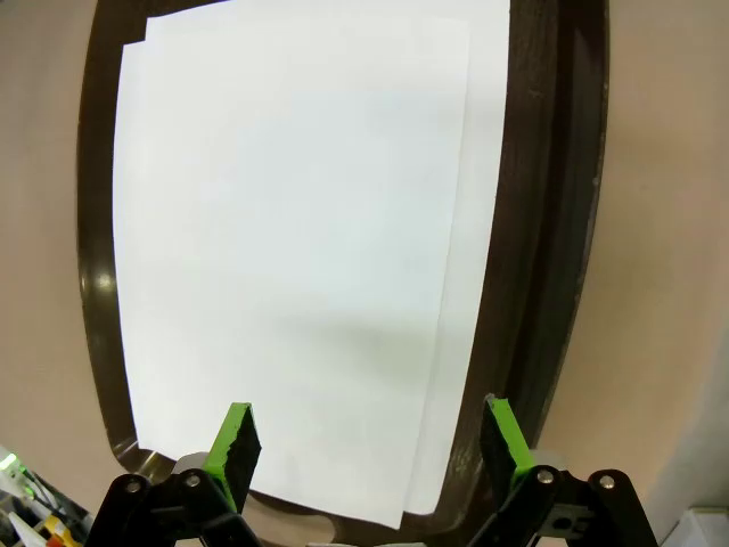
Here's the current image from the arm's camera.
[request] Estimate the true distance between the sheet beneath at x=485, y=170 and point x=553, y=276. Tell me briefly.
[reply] Close to 5.8 centimetres.
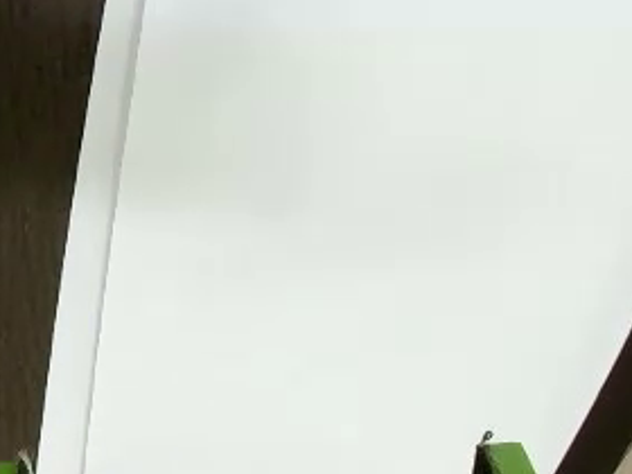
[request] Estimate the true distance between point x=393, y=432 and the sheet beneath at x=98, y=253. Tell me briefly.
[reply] Close to 14.3 centimetres.
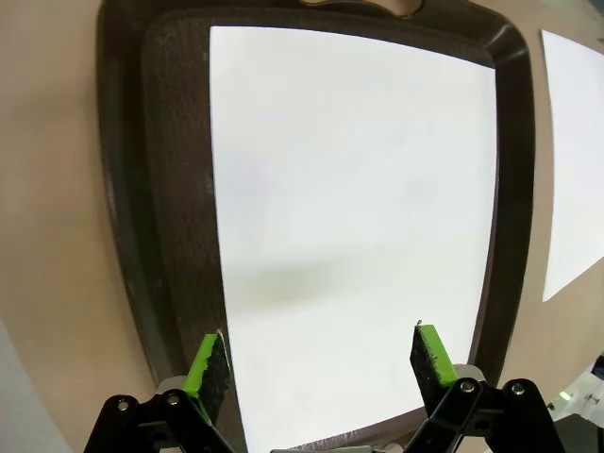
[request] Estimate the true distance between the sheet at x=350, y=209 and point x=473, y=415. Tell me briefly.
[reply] Close to 14.2 centimetres.
